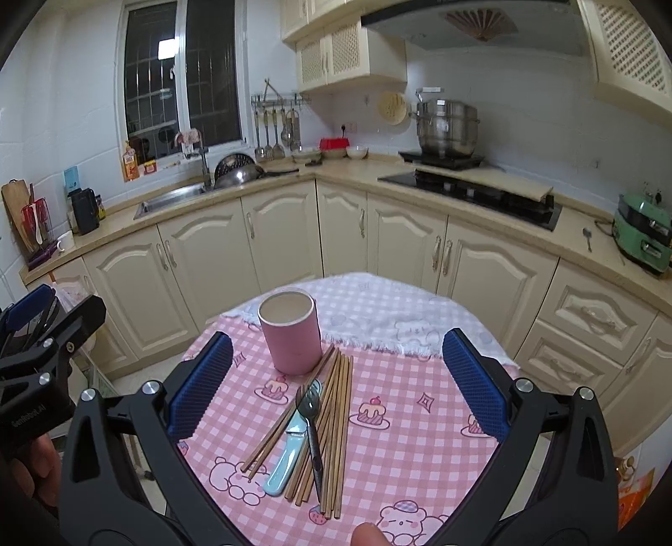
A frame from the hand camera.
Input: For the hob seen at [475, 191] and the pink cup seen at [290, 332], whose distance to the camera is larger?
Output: hob
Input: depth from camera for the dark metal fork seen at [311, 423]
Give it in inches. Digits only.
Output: 11.2
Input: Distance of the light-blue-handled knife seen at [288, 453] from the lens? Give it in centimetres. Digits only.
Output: 25.1
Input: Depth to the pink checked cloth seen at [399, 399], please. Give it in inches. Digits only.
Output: 12.6
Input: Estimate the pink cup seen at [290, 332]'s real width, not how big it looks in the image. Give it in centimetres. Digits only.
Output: 7.9
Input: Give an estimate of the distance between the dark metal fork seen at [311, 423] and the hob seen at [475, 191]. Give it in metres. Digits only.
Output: 0.883
